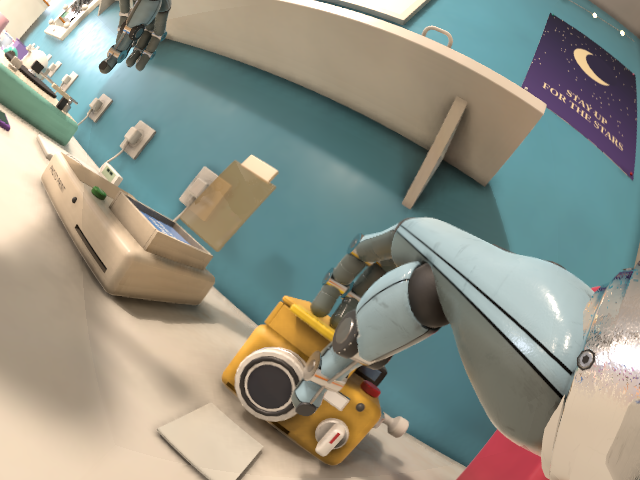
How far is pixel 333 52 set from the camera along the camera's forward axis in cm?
42.4

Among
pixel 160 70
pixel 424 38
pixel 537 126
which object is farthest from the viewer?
pixel 160 70

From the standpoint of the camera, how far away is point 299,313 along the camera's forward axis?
202mm

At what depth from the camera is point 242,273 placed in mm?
500

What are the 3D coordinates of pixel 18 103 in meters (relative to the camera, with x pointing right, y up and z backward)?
(-0.563, 0.255, -0.322)

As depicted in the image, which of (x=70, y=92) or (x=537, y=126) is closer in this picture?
(x=537, y=126)

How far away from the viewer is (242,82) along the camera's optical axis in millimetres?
611

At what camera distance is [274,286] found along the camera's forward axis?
1.600 feet

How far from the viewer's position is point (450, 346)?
1.398 feet

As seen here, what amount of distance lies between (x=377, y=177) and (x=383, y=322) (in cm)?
43.0

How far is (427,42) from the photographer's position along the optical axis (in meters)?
0.310

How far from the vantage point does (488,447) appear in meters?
0.246

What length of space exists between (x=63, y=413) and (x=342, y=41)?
0.503 meters

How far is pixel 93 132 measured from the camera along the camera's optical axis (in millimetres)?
664

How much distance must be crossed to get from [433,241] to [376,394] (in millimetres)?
159

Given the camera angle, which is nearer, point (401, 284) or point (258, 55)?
point (401, 284)

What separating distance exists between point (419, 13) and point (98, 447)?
36.64 inches

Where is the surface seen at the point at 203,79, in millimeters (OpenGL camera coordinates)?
(-286, 394, -635)

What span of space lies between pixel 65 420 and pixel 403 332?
14.6 centimetres

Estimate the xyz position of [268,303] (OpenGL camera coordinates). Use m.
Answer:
(-0.084, -0.103, -0.482)

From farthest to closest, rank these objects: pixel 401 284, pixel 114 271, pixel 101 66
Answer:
1. pixel 101 66
2. pixel 114 271
3. pixel 401 284

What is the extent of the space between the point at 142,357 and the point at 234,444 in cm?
8.4

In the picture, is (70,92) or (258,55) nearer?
(258,55)
